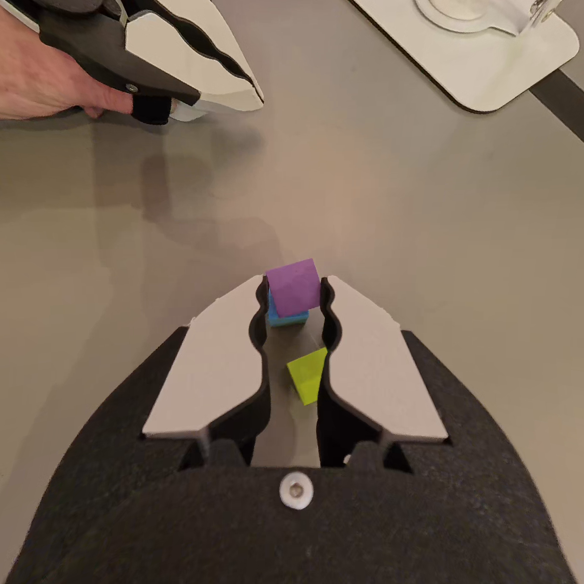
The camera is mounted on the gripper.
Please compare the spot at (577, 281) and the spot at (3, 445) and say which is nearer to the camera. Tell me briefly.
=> Looks like the spot at (3, 445).
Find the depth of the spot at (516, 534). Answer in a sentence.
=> I'd estimate 4.6 cm.
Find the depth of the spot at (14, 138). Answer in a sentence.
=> It's about 21.7 cm away.
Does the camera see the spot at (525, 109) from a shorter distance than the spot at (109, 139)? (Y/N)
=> N
